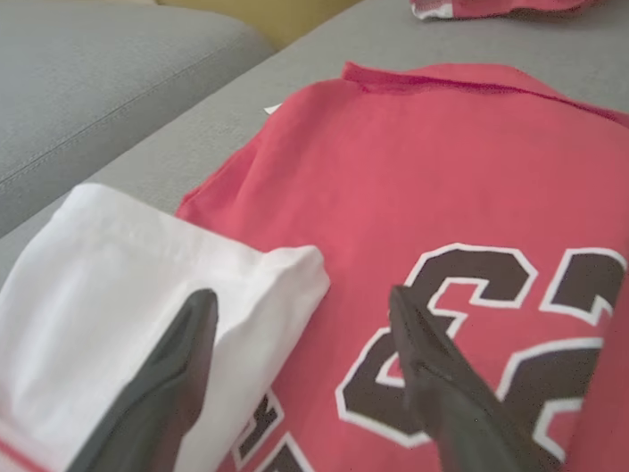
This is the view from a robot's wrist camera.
Q1. Can you tell how far the point at column 66, row 39 is from the camera? (Unit: cm) Just the number.
A1. 61.6

Q2. Check: the point at column 541, row 249 nearer than 30 centimetres to camera? Reply YES or NO.
A2. YES

Q3. the depth at the point at column 92, row 403? (Unit: cm) Just the number.
A3. 12.5

Q4. Given 20 centimetres, is the point at column 476, row 315 nearer the camera than that? Reply YES or NO.
A4. YES

Q5. I'd like to know which is nearer the camera: the point at column 73, row 360 or the point at column 299, row 68.
A5. point at column 73, row 360

